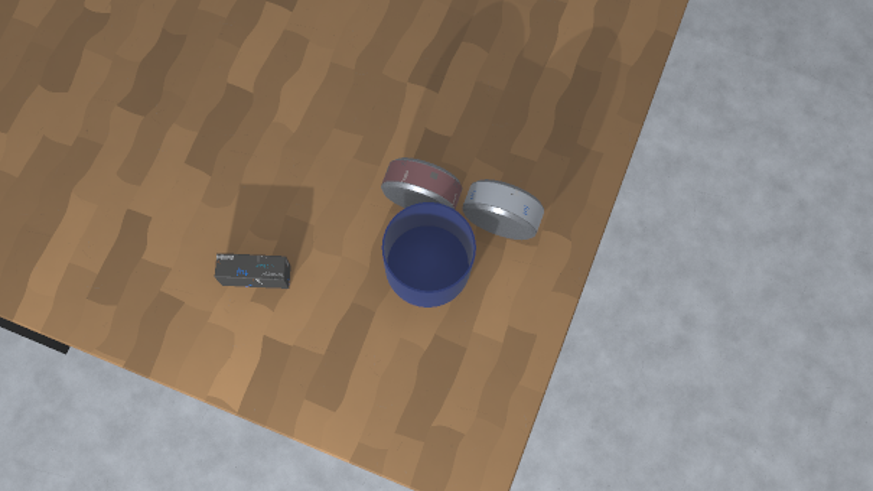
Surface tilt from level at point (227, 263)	0°
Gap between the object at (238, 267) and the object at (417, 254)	10.5 cm
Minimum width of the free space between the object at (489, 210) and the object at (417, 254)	1.4 cm
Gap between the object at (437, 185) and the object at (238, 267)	12.7 cm
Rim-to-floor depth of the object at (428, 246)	7.8 cm
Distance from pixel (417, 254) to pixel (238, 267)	19.8 cm
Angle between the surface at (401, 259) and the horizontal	0°
